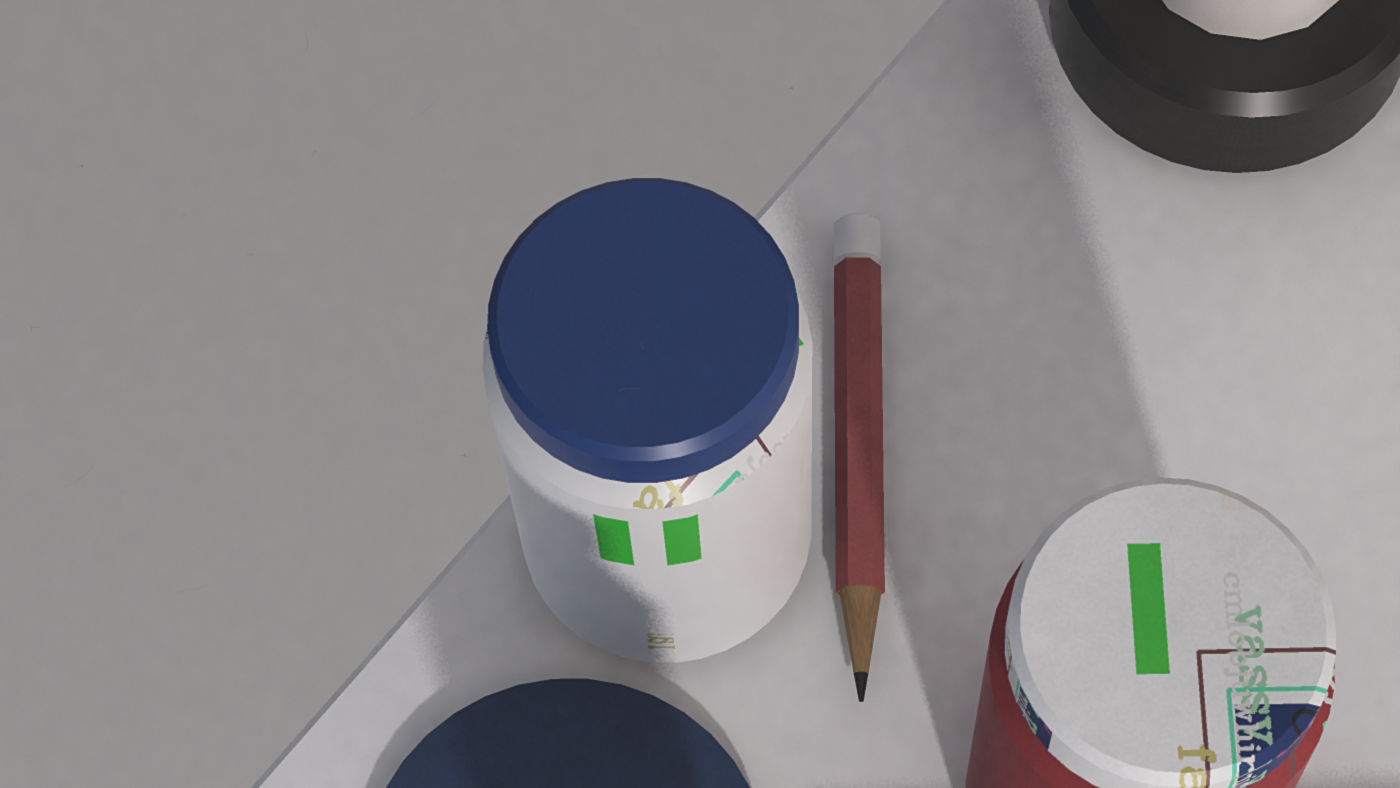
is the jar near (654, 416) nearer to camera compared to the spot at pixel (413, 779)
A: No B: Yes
B: Yes
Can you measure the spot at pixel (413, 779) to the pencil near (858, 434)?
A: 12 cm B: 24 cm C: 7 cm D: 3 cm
A: 12 cm
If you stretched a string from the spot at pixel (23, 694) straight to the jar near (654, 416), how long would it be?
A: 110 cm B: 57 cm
A: 110 cm
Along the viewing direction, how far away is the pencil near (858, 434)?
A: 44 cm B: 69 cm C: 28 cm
B: 69 cm
